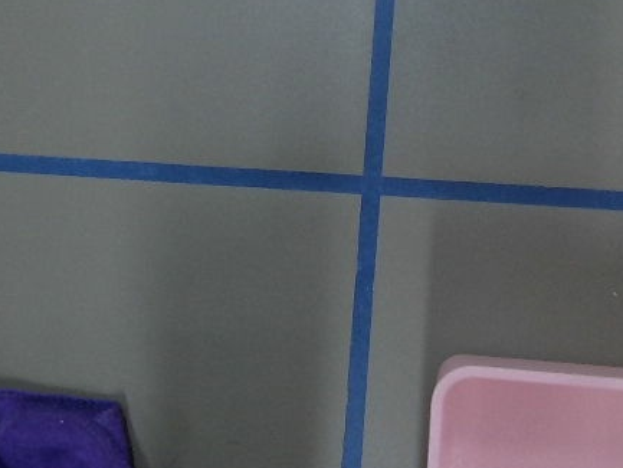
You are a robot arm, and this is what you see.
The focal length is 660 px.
Give me the depth of the spot at (x=302, y=290). No need to be exact.
About 35 cm.

how far away is the spot at (x=534, y=274) from the spot at (x=554, y=12)
No need to be exact.
Around 14 cm, point to point.

Need depth of the spot at (x=475, y=445) from the camera. No need to be exact.
33 cm or so.

Give me the range from the camera to the spot at (x=351, y=262). No need to be exact.
35 cm.

How far away from the viewer does the spot at (x=554, y=12) sit? No need to be exact.
Maybe 34 cm.

Give the depth of the spot at (x=323, y=59) relative to the camera. No need to be exact.
35 cm from the camera.

